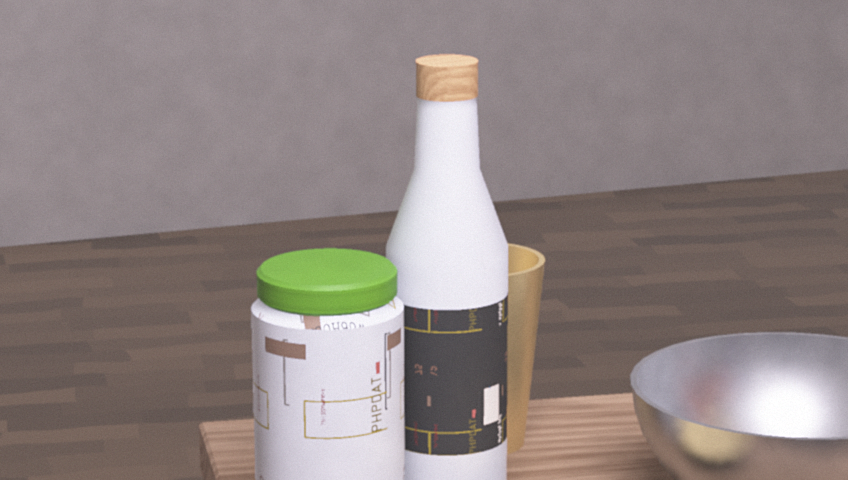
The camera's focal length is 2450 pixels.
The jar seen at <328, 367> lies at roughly 1.14m from the camera.
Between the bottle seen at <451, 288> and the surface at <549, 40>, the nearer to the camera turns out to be the bottle seen at <451, 288>.
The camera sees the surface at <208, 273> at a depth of 4.03m.
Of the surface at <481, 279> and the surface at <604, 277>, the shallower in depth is the surface at <481, 279>.
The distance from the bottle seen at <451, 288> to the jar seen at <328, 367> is 0.08m.
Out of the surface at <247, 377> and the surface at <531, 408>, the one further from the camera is the surface at <247, 377>.
